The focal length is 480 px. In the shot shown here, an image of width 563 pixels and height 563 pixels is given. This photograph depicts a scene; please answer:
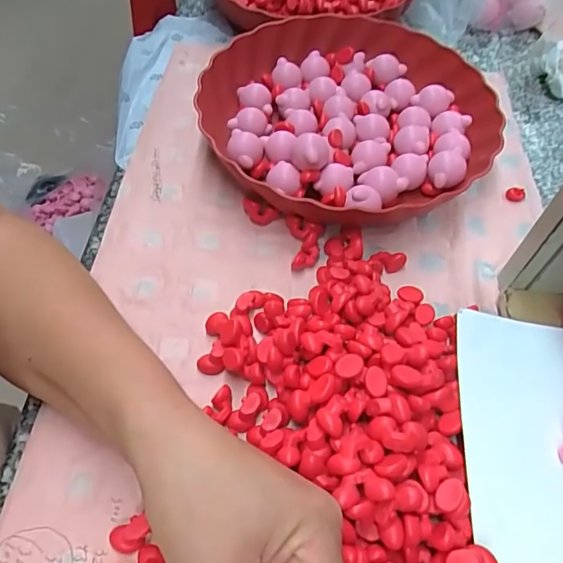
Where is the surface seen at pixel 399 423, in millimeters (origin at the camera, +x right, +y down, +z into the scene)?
(63, 76, 257)

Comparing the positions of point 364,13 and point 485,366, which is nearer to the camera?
point 485,366

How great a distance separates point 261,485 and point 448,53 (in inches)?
15.92

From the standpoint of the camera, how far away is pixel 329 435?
0.254 metres

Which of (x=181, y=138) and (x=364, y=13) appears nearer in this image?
(x=181, y=138)

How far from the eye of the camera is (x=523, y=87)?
480 millimetres

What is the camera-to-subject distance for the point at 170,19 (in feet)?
1.731

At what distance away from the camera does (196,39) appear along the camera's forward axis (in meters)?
0.498

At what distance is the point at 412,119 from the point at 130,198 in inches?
9.65

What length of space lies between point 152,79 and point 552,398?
43.0cm

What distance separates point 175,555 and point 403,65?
0.428 m

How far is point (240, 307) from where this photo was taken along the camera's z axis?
0.318 m

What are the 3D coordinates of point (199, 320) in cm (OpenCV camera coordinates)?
(-5.6, 2.7, 32.5)

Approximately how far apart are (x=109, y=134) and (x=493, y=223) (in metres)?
0.977

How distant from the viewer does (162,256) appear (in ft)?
1.169

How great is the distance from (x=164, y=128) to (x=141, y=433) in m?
0.304

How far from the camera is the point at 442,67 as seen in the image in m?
0.431

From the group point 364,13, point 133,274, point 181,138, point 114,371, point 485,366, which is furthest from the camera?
point 364,13

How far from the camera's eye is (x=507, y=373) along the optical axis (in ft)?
0.950

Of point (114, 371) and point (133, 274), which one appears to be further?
point (133, 274)

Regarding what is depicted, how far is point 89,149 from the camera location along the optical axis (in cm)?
115.3

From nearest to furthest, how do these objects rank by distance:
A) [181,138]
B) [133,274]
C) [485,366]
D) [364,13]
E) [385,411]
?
[385,411], [485,366], [133,274], [181,138], [364,13]

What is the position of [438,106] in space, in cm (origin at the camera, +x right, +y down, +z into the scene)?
(13.9, -15.5, 42.3)
